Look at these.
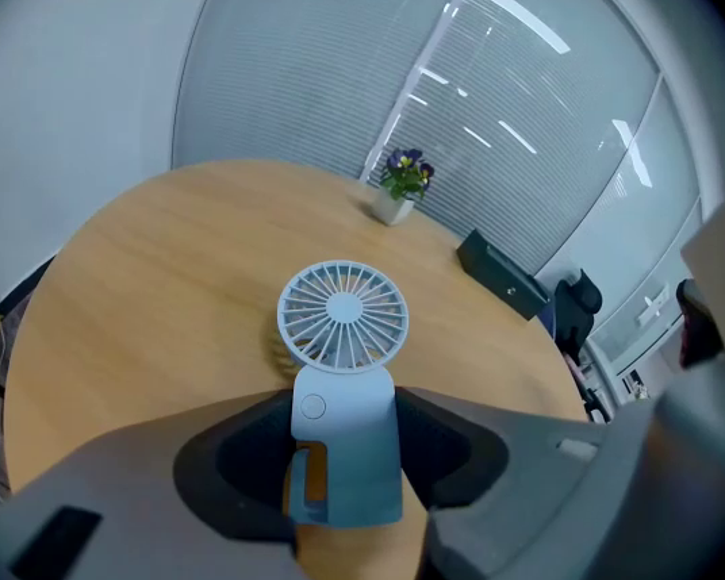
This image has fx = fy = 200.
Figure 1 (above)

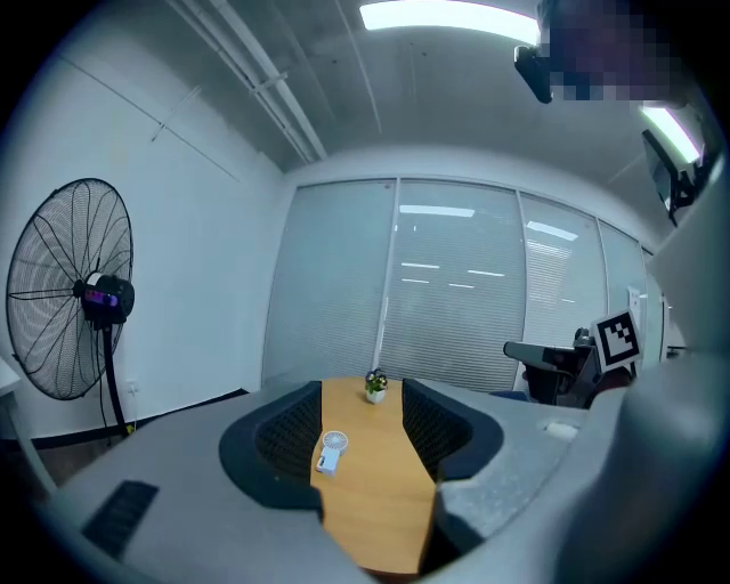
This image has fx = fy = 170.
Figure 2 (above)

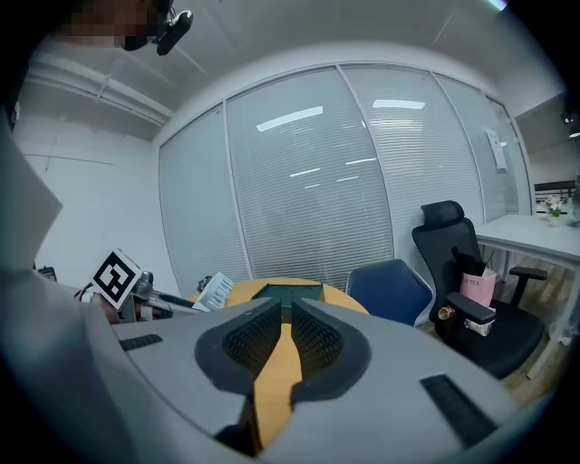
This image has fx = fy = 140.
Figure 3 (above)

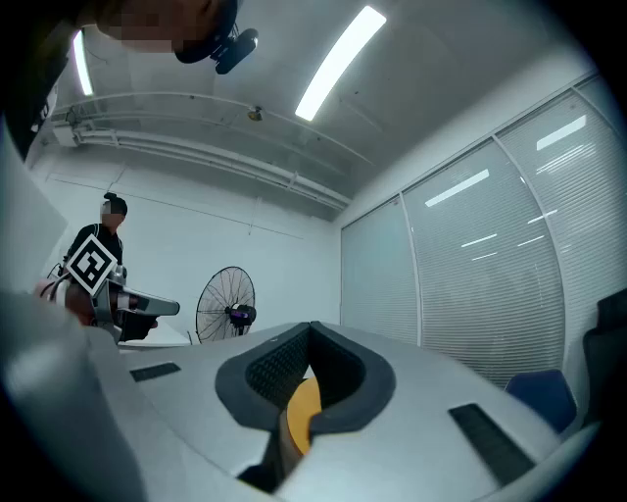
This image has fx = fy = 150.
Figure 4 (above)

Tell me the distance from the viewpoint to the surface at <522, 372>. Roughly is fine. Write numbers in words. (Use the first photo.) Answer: twenty-seven centimetres
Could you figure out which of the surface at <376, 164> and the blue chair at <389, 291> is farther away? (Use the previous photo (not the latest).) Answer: the surface at <376, 164>
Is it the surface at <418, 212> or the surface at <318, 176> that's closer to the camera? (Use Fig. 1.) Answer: the surface at <318, 176>
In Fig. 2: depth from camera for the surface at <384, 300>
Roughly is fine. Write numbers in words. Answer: one hundred thirty-three centimetres
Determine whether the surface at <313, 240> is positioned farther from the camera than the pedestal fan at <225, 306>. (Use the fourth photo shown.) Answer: yes
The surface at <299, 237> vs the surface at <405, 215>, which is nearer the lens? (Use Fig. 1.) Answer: the surface at <299, 237>
